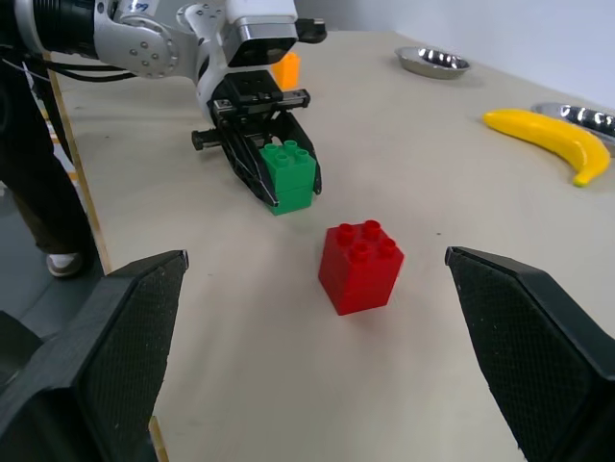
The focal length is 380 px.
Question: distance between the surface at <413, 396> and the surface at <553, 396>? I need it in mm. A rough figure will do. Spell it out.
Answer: One hundred twenty-one millimetres.

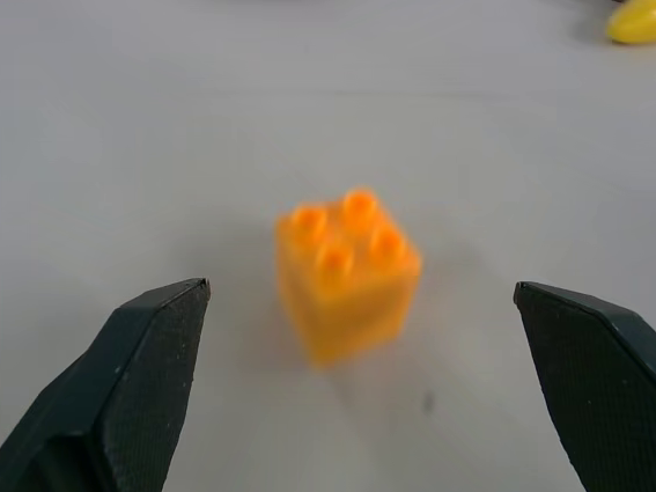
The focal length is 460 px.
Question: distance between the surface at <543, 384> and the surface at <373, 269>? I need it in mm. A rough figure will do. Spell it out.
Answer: Fifty-one millimetres.

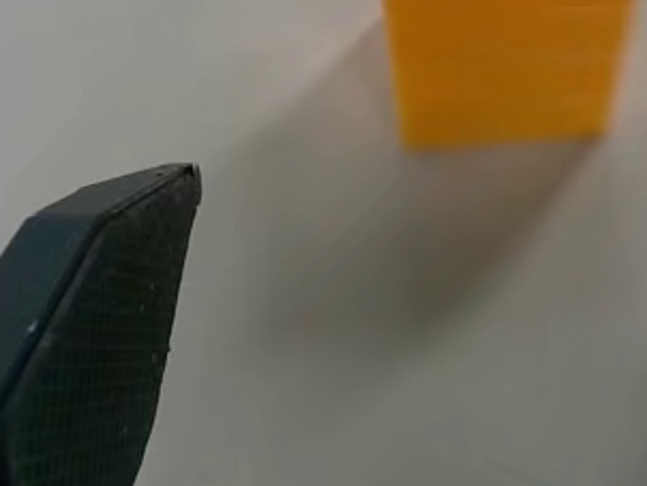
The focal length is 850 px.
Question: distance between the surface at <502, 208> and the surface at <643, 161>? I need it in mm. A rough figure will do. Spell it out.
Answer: Twenty-two millimetres.

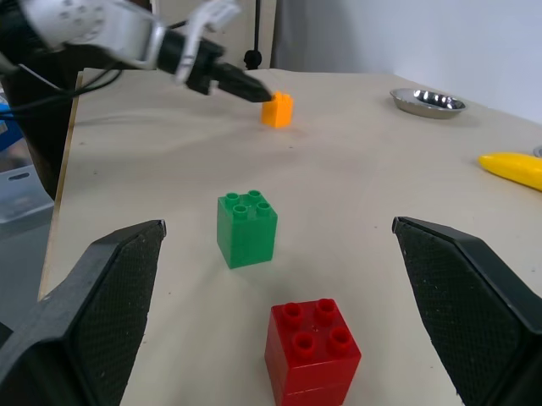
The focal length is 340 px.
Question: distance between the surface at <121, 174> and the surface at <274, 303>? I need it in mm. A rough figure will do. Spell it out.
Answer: Two hundred three millimetres.

